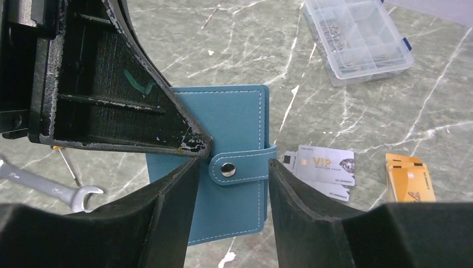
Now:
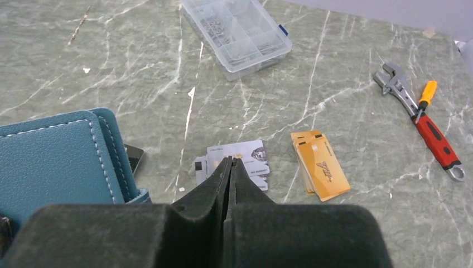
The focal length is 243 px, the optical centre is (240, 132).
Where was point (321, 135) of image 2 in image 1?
[421, 165]
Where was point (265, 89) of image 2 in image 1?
[369, 102]
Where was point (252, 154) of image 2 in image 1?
[341, 163]
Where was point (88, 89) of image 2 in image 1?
[209, 69]
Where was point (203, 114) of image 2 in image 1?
[301, 112]
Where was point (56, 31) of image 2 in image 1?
[194, 16]
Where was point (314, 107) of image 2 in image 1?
[421, 133]
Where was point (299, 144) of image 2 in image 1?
[393, 167]
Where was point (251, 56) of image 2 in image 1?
[363, 66]
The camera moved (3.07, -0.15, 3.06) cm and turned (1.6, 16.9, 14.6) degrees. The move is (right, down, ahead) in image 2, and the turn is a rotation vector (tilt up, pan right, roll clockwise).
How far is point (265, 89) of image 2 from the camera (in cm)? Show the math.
In image 1: (369, 102)
Lens distortion: small
Without the rotation = (369, 102) rotated by (-1.6, -16.9, -14.6) degrees = (279, 92)
Shift in x = 279 - 265 = 14 px
Pixels from centre = 279 - 240 = 39 px
Depth = (focal length · move right - pixels from centre · move ahead) / shift = (243 · 3.07 - 39 · 3.06) / 14 = (746.01 - 119.34) / 14 = 626.67 / 14 = 44.8 cm
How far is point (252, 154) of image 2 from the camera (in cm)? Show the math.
In image 1: (341, 163)
Lens distortion: small
Without the rotation = (341, 163) rotated by (-1.6, -16.9, -14.6) degrees = (270, 151)
Shift in x = 270 - 252 = 18 px
Pixels from centre = 270 - 240 = 30 px
Depth = (focal length · move right - pixels from centre · move ahead) / shift = (243 · 3.07 - 30 · 3.06) / 18 = (746.01 - 91.8) / 18 = 654.21 / 18 = 36.3 cm
